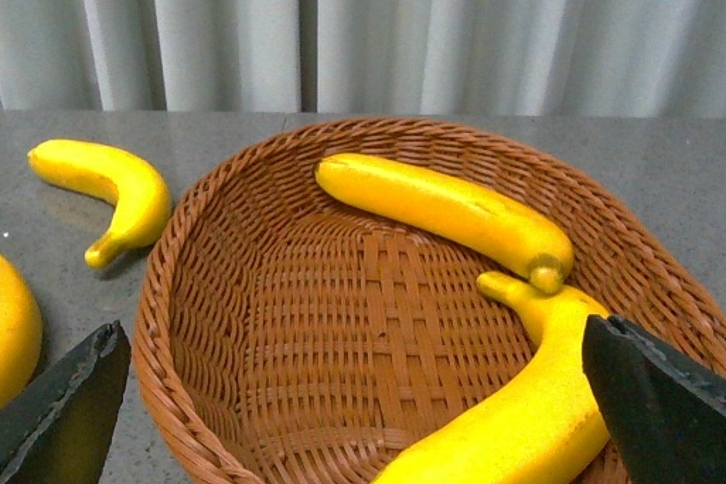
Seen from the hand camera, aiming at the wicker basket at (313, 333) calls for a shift down.
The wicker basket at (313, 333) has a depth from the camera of 12 inches.
